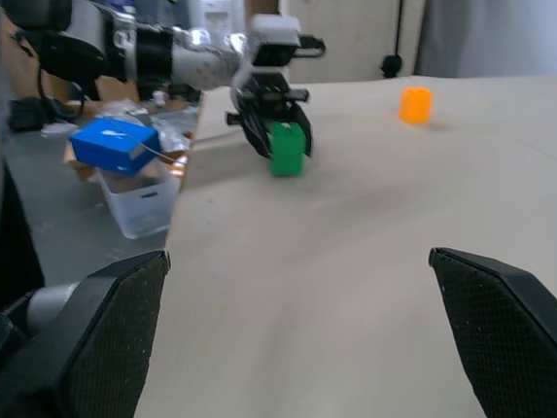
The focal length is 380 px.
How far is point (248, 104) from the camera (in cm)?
39.3
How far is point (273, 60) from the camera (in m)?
0.376
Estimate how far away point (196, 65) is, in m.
0.404
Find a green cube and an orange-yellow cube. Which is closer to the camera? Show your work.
Green cube: pixel (287, 148), depth ≈ 35.5 cm
Orange-yellow cube: pixel (416, 104), depth ≈ 50.9 cm
Comparison: 35.5 < 50.9
Answer: green cube
